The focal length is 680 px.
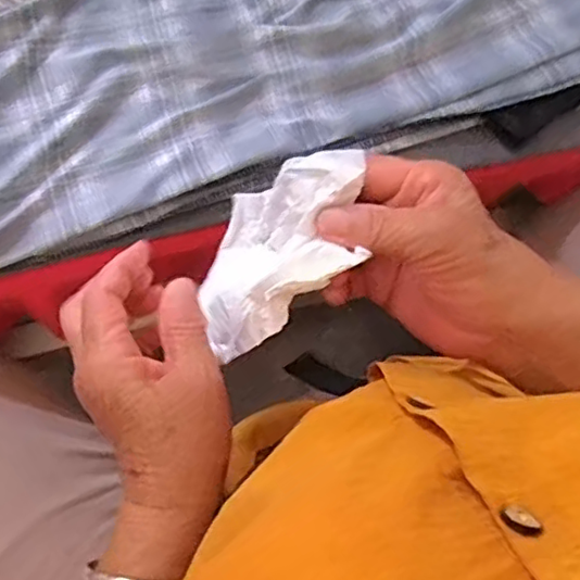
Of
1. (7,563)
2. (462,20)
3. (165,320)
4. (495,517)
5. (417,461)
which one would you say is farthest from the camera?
(462,20)

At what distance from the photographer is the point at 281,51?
0.49m

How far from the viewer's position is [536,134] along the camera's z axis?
19.79 inches

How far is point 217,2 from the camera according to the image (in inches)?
19.52

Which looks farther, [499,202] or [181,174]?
[499,202]

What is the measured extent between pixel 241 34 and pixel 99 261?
19.4 centimetres

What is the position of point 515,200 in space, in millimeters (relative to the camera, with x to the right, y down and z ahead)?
(162, -67, 515)

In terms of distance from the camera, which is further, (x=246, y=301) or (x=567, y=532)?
(x=246, y=301)

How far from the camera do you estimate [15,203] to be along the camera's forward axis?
0.43 metres

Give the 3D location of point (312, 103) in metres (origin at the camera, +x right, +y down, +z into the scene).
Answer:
(0.013, -0.134, 0.484)

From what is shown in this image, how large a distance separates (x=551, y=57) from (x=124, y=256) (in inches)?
13.61

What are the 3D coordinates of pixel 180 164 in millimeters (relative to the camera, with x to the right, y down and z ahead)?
(-77, -86, 455)

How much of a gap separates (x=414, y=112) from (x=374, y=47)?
0.186 feet

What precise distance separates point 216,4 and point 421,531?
40.7cm

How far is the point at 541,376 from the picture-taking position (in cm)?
34.7

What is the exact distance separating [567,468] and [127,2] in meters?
0.41

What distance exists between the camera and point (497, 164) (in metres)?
0.50

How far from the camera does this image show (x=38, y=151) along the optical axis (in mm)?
440

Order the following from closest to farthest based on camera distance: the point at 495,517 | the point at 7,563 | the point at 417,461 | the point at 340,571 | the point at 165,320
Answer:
the point at 340,571, the point at 495,517, the point at 417,461, the point at 165,320, the point at 7,563

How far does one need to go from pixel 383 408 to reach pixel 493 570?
92mm

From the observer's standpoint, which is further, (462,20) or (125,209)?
(462,20)

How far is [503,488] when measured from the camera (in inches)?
9.87

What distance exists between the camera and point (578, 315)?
335 mm
